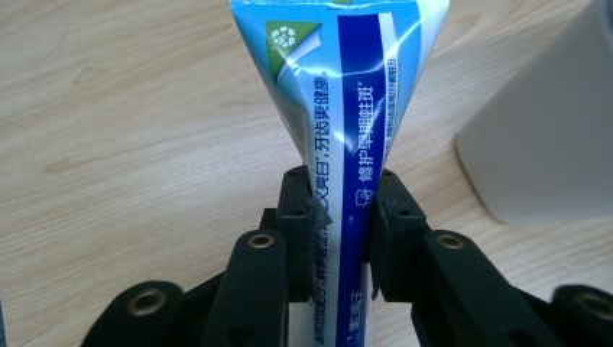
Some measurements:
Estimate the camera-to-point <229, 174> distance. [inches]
~7.7 inches
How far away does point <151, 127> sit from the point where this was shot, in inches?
~8.0 inches
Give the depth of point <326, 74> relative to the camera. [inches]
~2.9 inches
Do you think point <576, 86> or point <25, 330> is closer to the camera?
point <576, 86>
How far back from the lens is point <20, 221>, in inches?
~7.4 inches
